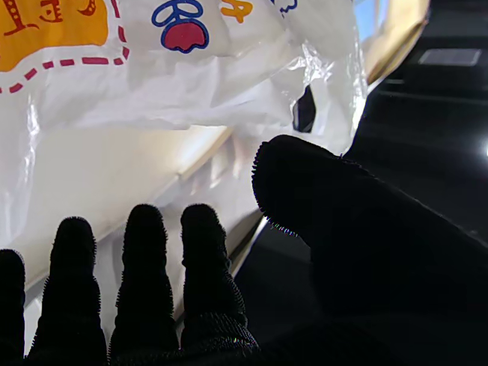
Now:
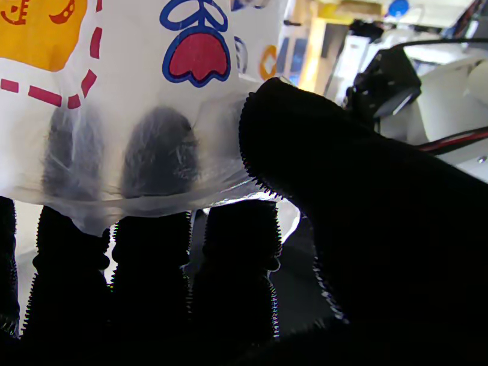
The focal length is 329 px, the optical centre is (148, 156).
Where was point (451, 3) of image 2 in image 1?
out of view
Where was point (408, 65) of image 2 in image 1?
out of view
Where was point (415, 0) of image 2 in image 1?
out of view
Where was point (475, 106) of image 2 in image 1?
out of view
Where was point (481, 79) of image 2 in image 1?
out of view
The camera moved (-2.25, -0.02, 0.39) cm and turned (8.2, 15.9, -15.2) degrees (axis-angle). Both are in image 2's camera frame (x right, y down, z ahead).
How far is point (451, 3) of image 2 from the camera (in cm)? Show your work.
In image 1: out of view, so can't triangulate
Estimated depth ~ 151.1 cm
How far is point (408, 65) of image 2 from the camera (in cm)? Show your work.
In image 1: out of view, so can't triangulate
Estimated depth ~ 24.8 cm
